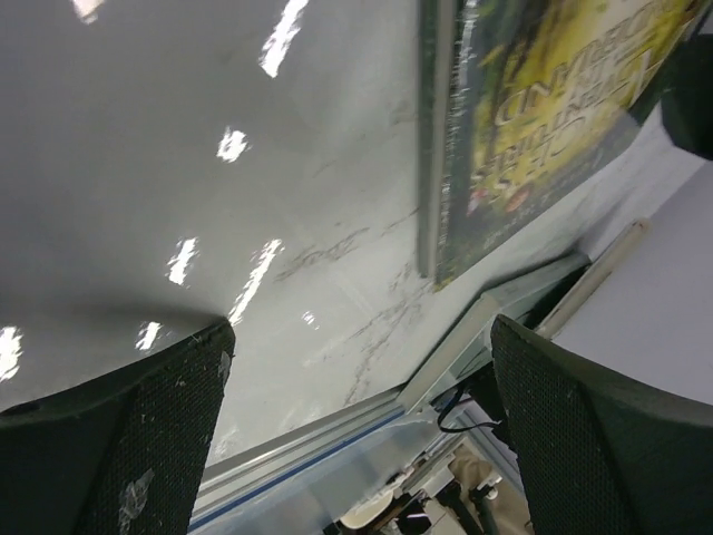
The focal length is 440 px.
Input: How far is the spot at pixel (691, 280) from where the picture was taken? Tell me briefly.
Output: The depth of the spot at pixel (691, 280) is 69.4 cm.
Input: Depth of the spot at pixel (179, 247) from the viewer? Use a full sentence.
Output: From the look of it, the spot at pixel (179, 247) is 11.1 cm from the camera.
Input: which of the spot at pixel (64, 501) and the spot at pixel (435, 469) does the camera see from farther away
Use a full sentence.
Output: In this photo, of the spot at pixel (64, 501) and the spot at pixel (435, 469), the more distant one is the spot at pixel (435, 469).
